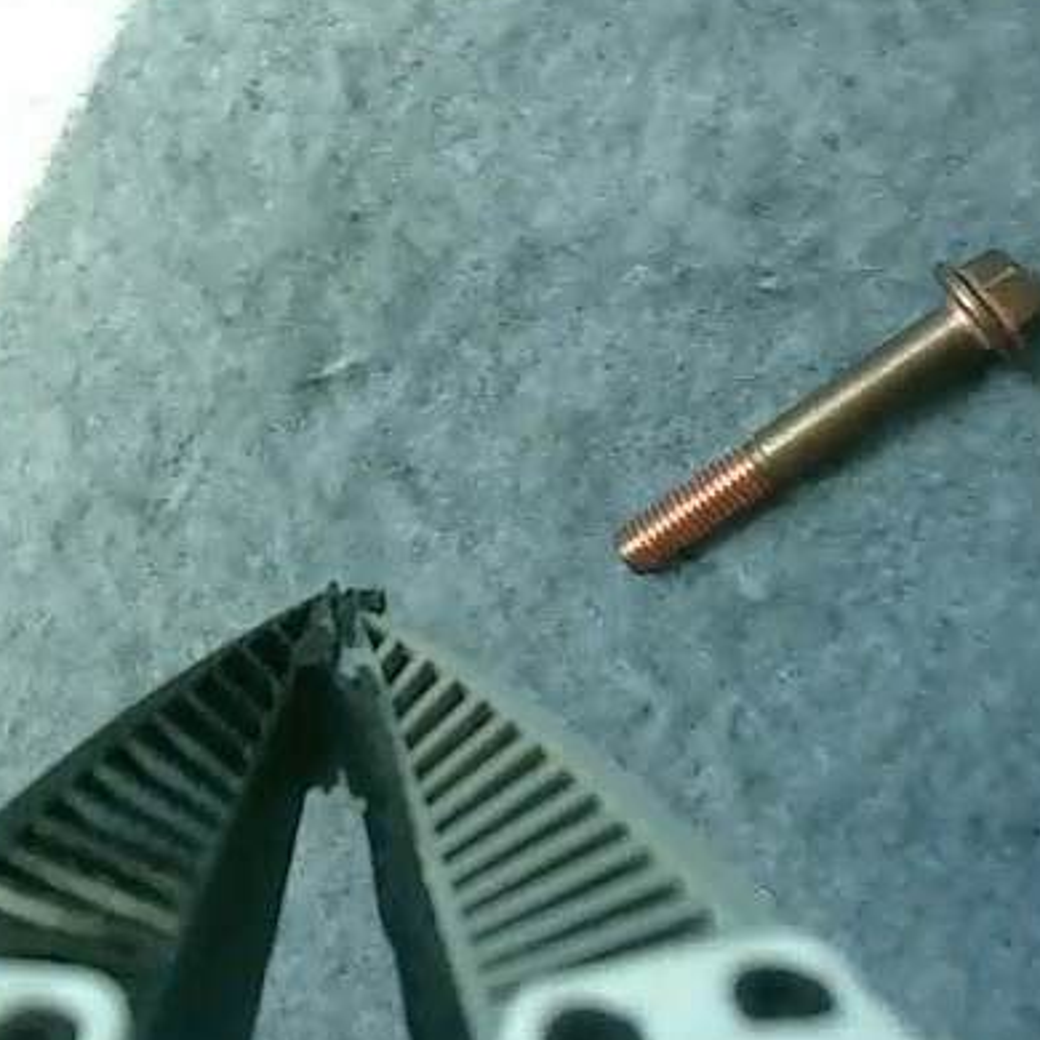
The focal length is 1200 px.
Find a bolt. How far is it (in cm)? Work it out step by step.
Pixel: (836, 412)
Edges: (621, 528), (1039, 276)
Span in pixels = sqrt((1039 - 621)**2 + (528 - 276)**2) = 488 px
Real span ~ 7.5 cm
Distance from the camera = focal length * real span / span in pixels = 1200 * 7.5 / 488 = 18.4 cm
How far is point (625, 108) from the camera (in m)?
0.21
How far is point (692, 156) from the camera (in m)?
0.21
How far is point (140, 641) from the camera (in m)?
0.25
